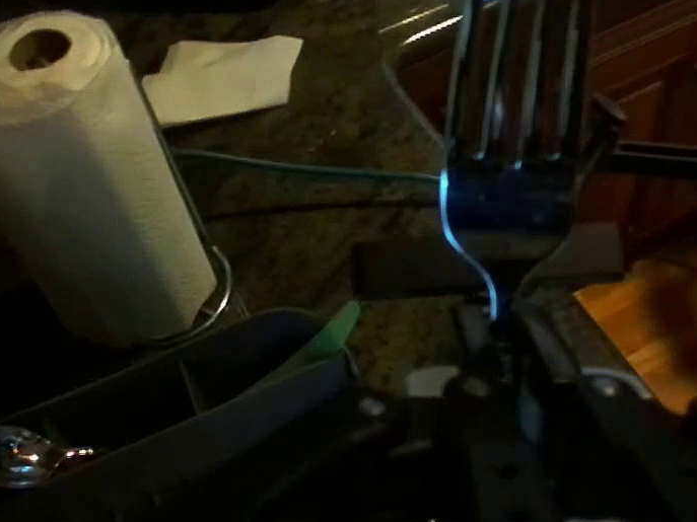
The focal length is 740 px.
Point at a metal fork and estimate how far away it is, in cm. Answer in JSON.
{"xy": [513, 200], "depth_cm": 15.1}
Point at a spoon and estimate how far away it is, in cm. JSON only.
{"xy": [8, 457], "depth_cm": 45.7}
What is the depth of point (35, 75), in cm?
47.9
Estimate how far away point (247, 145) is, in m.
0.82
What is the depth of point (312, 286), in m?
0.70
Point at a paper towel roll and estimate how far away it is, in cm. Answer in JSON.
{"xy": [80, 182], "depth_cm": 51.4}
